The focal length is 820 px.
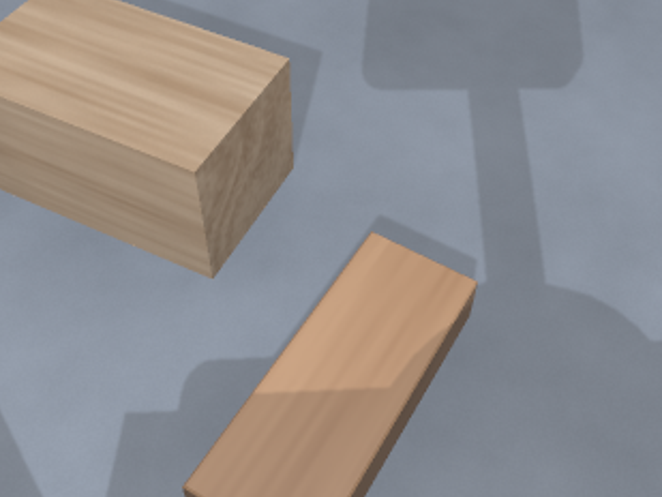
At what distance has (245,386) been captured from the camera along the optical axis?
241 millimetres

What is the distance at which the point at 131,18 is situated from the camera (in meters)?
0.264

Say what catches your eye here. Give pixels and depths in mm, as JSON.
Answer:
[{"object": "block", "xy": [331, 410], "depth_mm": 215}]

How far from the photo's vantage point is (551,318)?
10.06 inches

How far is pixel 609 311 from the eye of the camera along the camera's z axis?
25.7 cm

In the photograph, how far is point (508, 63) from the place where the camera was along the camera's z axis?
330 millimetres
